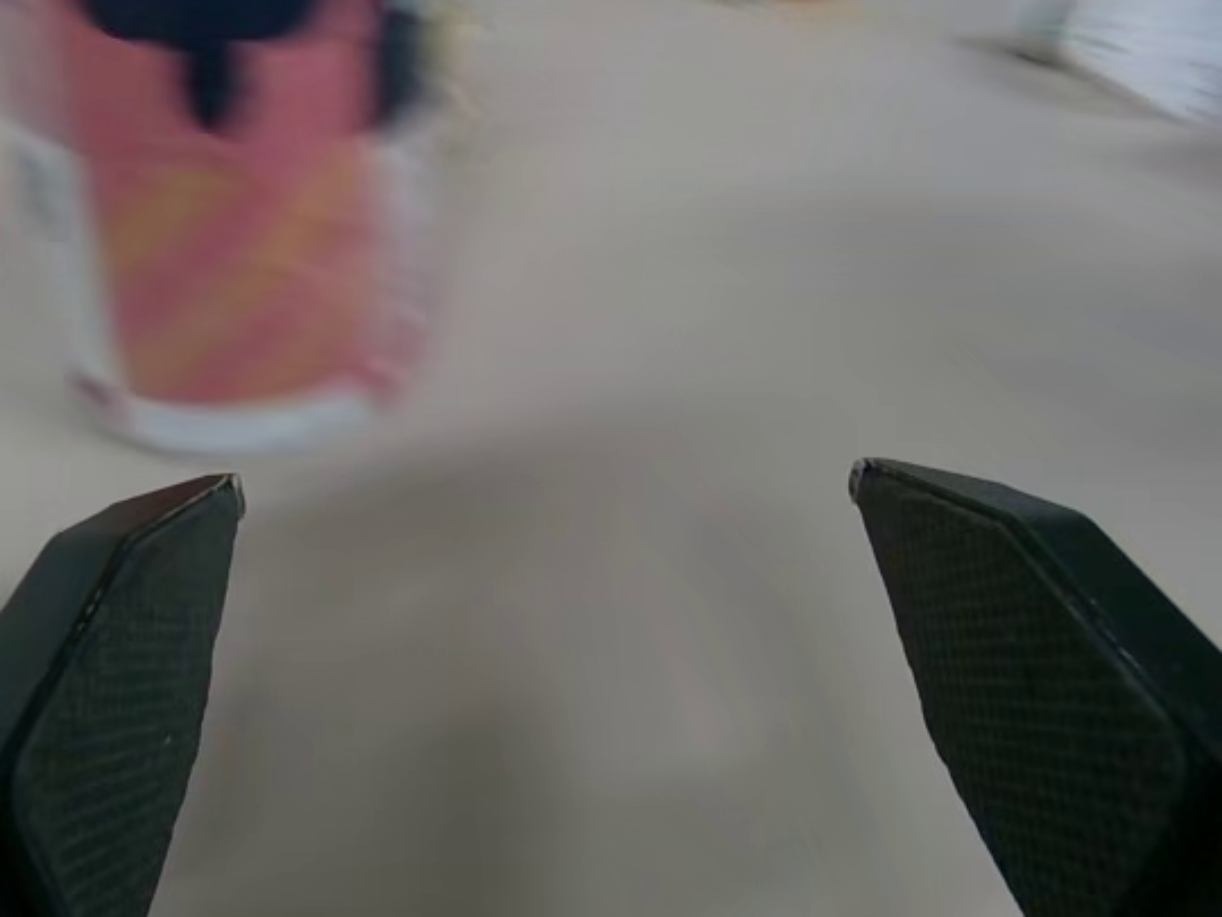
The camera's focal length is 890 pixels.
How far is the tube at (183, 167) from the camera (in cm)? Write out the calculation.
Physical size ~ 5.8 cm
Opposite edges: (26, 167), (424, 167)
Size in the image = 424 - 26 = 398 px
Depth = focal length * physical size / size in the image = 890 * 5.8 / 398 = 13.0 cm
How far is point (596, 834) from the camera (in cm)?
10.7
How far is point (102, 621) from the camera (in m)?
0.068
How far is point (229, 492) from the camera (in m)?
0.099
